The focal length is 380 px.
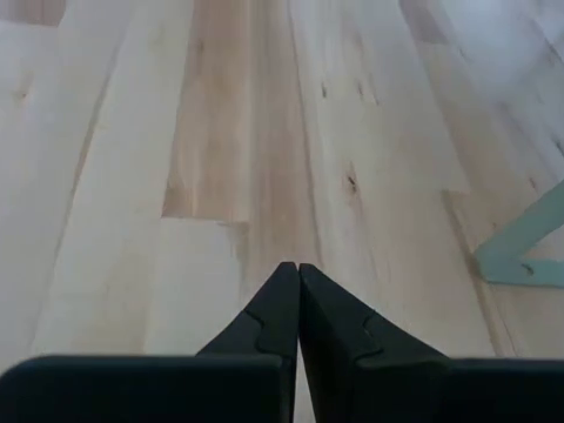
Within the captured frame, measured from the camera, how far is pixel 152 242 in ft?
0.570

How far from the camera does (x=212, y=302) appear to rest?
163mm

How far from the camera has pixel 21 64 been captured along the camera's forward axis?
8.80 inches

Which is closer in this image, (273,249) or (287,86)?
(273,249)

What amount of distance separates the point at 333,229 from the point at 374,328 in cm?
12.9

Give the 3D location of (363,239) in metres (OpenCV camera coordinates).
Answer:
(0.041, 0.014, 0.196)

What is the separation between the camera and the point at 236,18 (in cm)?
28.7

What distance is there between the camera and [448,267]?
195 mm

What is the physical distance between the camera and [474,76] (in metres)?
0.294

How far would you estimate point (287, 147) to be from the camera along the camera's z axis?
221 mm

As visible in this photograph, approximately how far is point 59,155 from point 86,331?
9.6 centimetres

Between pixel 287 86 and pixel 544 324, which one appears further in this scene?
pixel 287 86

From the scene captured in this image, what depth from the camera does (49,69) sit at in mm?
224

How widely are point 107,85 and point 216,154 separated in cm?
8.3

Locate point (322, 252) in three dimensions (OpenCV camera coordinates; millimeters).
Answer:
(19, 20, 187)

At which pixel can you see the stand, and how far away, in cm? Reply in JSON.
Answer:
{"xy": [539, 227], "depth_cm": 16.3}

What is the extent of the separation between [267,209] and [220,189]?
26 mm

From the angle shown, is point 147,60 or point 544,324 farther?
point 147,60
